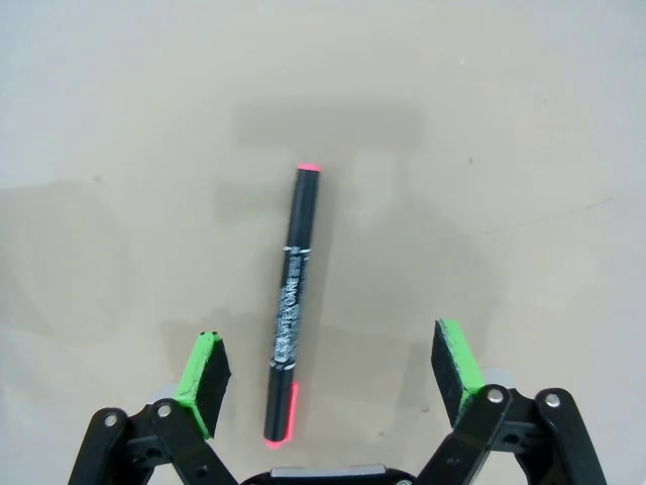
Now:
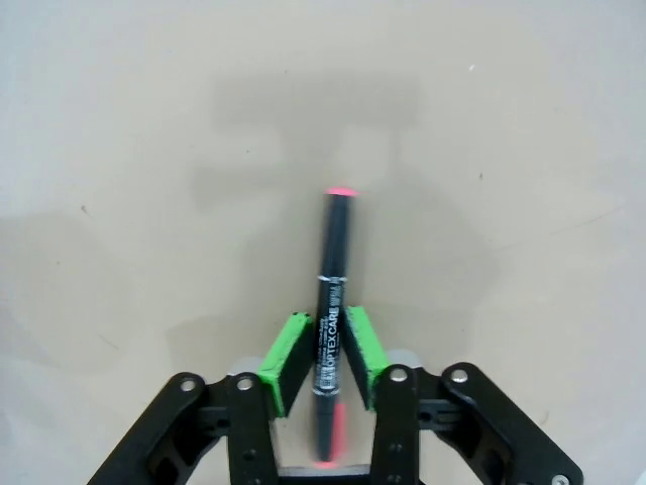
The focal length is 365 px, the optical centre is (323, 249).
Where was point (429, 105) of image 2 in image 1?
[420, 91]
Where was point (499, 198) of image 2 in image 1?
[487, 180]
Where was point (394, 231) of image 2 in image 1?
[385, 208]
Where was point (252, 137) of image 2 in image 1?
[256, 116]
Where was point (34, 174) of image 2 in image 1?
[52, 146]
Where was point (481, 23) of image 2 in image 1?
[470, 19]
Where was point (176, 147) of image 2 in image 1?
[185, 123]
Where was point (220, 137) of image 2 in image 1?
[226, 116]
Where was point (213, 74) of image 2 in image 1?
[222, 59]
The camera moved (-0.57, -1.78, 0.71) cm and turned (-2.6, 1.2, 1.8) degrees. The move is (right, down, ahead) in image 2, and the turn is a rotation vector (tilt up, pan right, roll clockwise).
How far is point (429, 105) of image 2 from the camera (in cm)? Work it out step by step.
In image 1: (420, 91)
Lens distortion: too large to triangulate
Estimated depth ≈ 13.1 cm
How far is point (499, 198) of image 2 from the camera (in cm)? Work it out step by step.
In image 1: (487, 180)
Lens distortion: too large to triangulate
Estimated depth ≈ 14.2 cm
